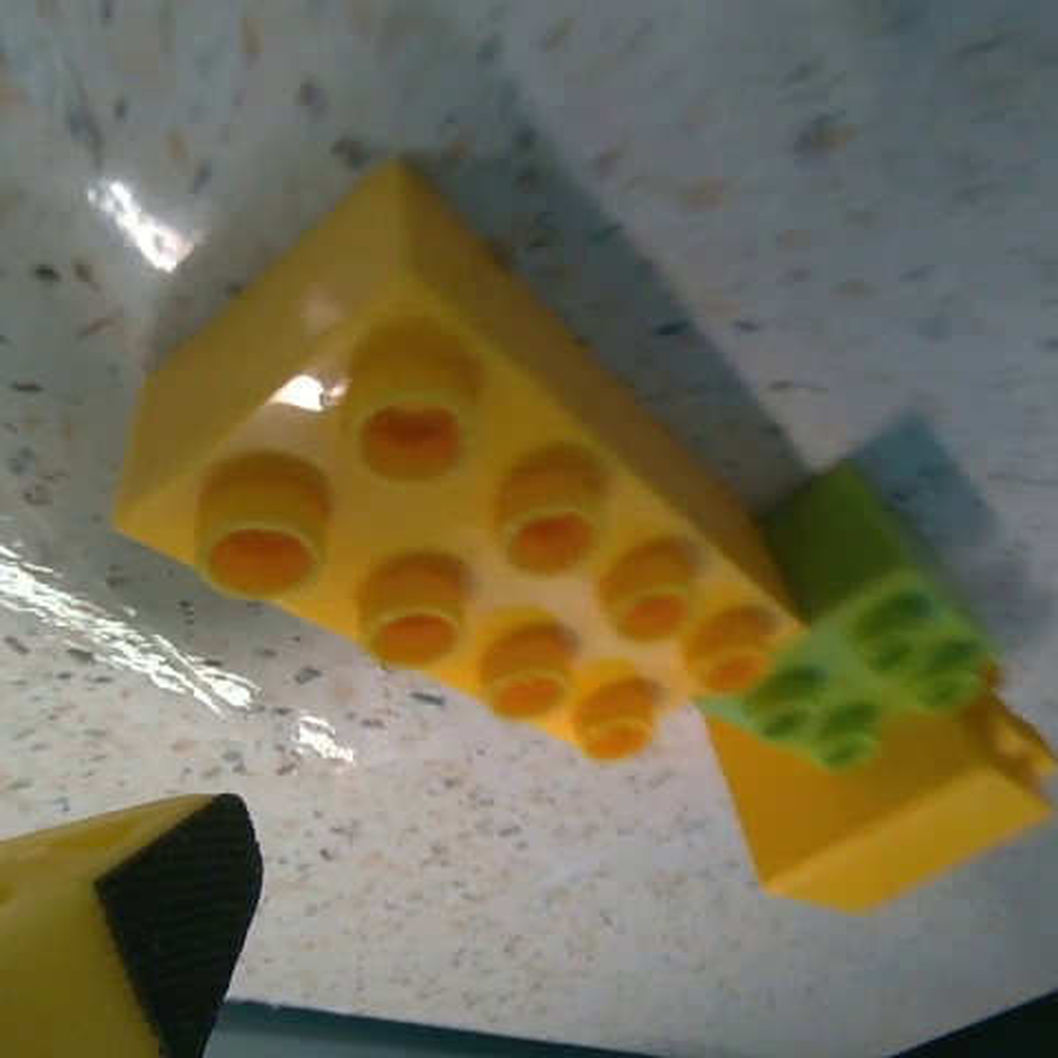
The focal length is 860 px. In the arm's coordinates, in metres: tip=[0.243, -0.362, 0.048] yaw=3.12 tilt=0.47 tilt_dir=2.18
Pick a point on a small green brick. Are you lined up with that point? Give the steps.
Small green brick: at (862, 649)
Spot straight below the gripper: (634, 746)
Offset right in the image ≈ 0.029 m
Offset up in the image ≈ 0.006 m
Image right, in the arm's axes = (cos(yaw), sin(yaw)) = (cos(3.12), sin(3.12)) = (-1.000, 0.022)
Image up, in the arm's axes = (-sin(yaw), cos(yaw)) = (-0.022, -1.000)
Move = offset right · image right + offset up · image up = 0.029 · (-1.000, 0.022) + 0.006 · (-0.022, -1.000) = (-0.029, -0.005) m
Target = tip + move = (0.243, -0.362) + (-0.029, -0.005) = (0.214, -0.367) m
Length of the move = √((-0.029)² + (-0.005)²) = 0.029 m
Lined up (within 0.02 m)? 0.029 ≥ 0.02, so no
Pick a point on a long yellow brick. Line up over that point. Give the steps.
Long yellow brick: at (457, 554)
Spot straight below the gripper: (634, 746)
Offset right in the image ≈ -0.014 m
Offset up in the image ≈ 0.035 m
Image right, in the arm's axes = (cos(yaw), sin(yaw)) = (cos(3.12), sin(3.12)) = (-1.000, 0.022)
Image up, in the arm's axes = (-sin(yaw), cos(yaw)) = (-0.022, -1.000)
Move = offset right · image right + offset up · image up = -0.014 · (-1.000, 0.022) + 0.035 · (-0.022, -1.000) = (0.013, -0.035) m
Target = tip + move = (0.243, -0.362) + (0.013, -0.035) = (0.256, -0.397) m
Length of the move = √(0.013² + (-0.035)²) = 0.037 m
Lined up before the move (within 0.02 m)? 0.037 ≥ 0.02, so no
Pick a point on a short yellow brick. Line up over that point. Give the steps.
Short yellow brick: at (884, 818)
Spot straight below the gripper: (634, 746)
Offset right in the image ≈ 0.034 m
Offset up in the image ≈ -0.024 m
Image right, in the arm's axes = (cos(yaw), sin(yaw)) = (cos(3.12), sin(3.12)) = (-1.000, 0.022)
Image up, in the arm's axes = (-sin(yaw), cos(yaw)) = (-0.022, -1.000)
Move = offset right · image right + offset up · image up = 0.034 · (-1.000, 0.022) + (-0.024) · (-0.022, -1.000) = (-0.033, 0.025) m
Target = tip + move = (0.243, -0.362) + (-0.033, 0.025) = (0.210, -0.337) m
Length of the move = √((-0.033)² + 0.025²) = 0.041 m
Lined up before the move (within 0.02 m)? 0.041 ≥ 0.02, so no
